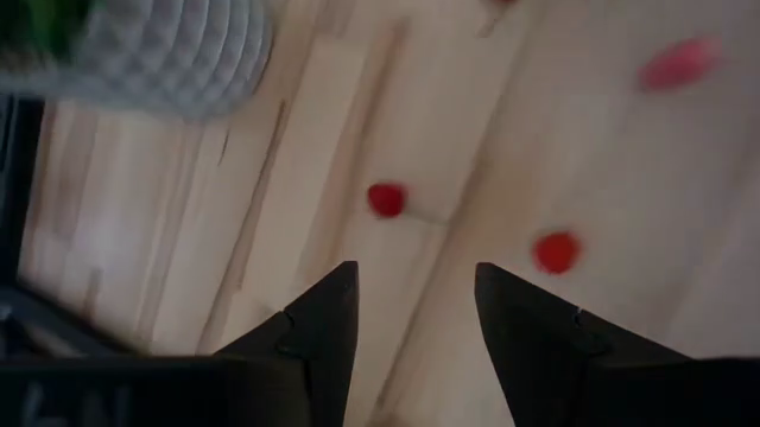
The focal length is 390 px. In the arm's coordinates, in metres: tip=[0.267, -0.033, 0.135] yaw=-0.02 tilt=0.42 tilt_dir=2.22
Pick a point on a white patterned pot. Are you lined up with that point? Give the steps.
White patterned pot: pixel (170, 55)
Going straight down, the gripper lands at: (459, 241)
Offset right in the picture ≈ -0.146 m
Offset up in the picture ≈ 0.105 m
Picture right, in the arm's axes = (cos(yaw), sin(yaw)) = (cos(-0.02), sin(-0.02)) = (1.000, -0.020)
Picture up, in the arm's axes = (-sin(yaw), cos(yaw)) = (0.020, 1.000)
Move = offset right · picture right + offset up · picture up = -0.146 · (1.000, -0.020) + 0.105 · (0.020, 1.000) = (-0.144, 0.108) m
Goal = tip + move = (0.267, -0.033) + (-0.144, 0.108) = (0.123, 0.075) m
Distance to move = √((-0.144)² + 0.108²) = 0.180 m
Lined up (within 0.02 m)? 0.180 ≥ 0.02, so no
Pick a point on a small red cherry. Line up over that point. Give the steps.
Small red cherry: pixel (386, 193)
Going straight down, the gripper lands at: (459, 241)
Offset right in the picture ≈ -0.048 m
Offset up in the picture ≈ 0.031 m
Picture right, in the arm's axes = (cos(yaw), sin(yaw)) = (cos(-0.02), sin(-0.02)) = (1.000, -0.020)
Picture up, in the arm's axes = (-sin(yaw), cos(yaw)) = (0.020, 1.000)
Move = offset right · picture right + offset up · picture up = -0.048 · (1.000, -0.020) + 0.031 · (0.020, 1.000) = (-0.047, 0.032) m
Goal = tip + move = (0.267, -0.033) + (-0.047, 0.032) = (0.220, -0.001) m
Distance to move = √((-0.047)² + 0.032²) = 0.057 m
Lined up already (within 0.02 m)? 0.057 ≥ 0.02, so no
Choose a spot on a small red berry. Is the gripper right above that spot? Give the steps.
Small red berry: pixel (682, 64)
Going straight down, the gripper lands at: (459, 241)
Offset right in the picture ≈ 0.113 m
Offset up in the picture ≈ 0.094 m
Picture right, in the arm's axes = (cos(yaw), sin(yaw)) = (cos(-0.02), sin(-0.02)) = (1.000, -0.020)
Picture up, in the arm's axes = (-sin(yaw), cos(yaw)) = (0.020, 1.000)
Move = offset right · picture right + offset up · picture up = 0.113 · (1.000, -0.020) + 0.094 · (0.020, 1.000) = (0.115, 0.092) m
Goal = tip + move = (0.267, -0.033) + (0.115, 0.092) = (0.382, 0.059) m
Distance to move = √(0.115² + 0.092²) = 0.147 m
Lined up (within 0.02 m)? 0.147 ≥ 0.02, so no
